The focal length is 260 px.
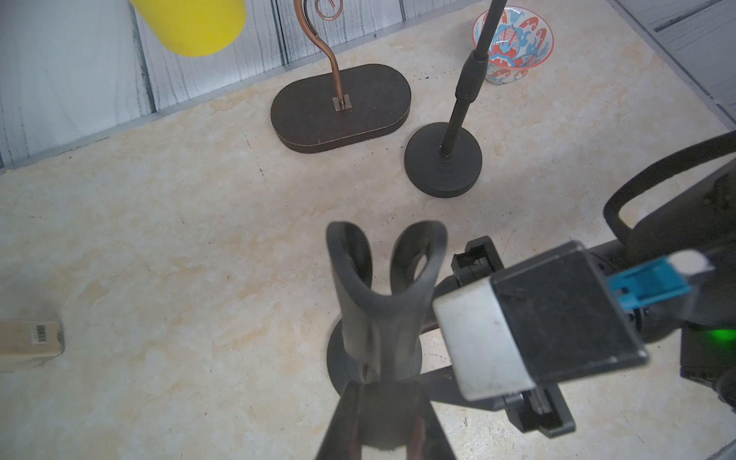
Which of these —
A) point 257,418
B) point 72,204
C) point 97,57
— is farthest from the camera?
point 72,204

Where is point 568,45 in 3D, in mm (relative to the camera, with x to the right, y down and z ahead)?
(338, -329, 455)

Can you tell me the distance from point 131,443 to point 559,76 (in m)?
0.771

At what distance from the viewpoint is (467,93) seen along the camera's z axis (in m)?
0.271

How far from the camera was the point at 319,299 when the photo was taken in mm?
334

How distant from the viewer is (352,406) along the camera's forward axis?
0.077m

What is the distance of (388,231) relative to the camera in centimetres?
36.0

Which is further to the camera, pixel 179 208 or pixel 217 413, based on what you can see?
pixel 179 208

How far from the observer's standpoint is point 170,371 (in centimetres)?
31.1

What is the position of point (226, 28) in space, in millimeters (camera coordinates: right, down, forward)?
(-126, -170, 216)

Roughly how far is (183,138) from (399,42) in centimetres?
39.3

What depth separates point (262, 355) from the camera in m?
0.316

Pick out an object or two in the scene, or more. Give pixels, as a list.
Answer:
- forked microphone clip [393,324]

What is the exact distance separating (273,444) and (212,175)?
0.346m

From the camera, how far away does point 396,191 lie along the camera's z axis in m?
0.377

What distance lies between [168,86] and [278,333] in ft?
1.306

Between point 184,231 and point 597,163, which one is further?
point 597,163

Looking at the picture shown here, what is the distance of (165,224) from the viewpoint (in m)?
0.363
